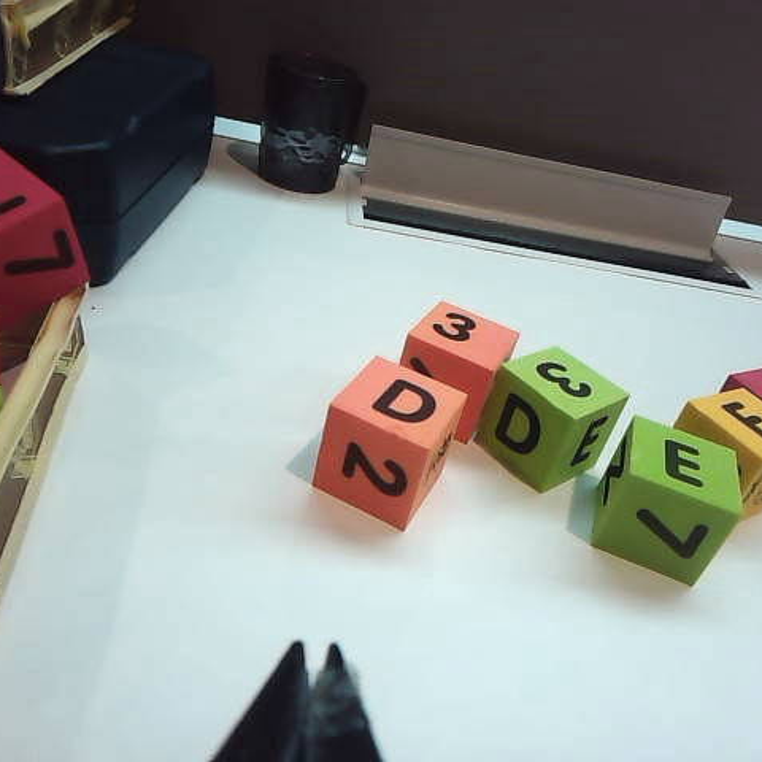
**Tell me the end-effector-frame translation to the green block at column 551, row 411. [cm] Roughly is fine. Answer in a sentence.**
Measured from the fingertips in the gripper frame, the green block at column 551, row 411 lies 9 centimetres to the right, 11 centimetres down and 24 centimetres forward.

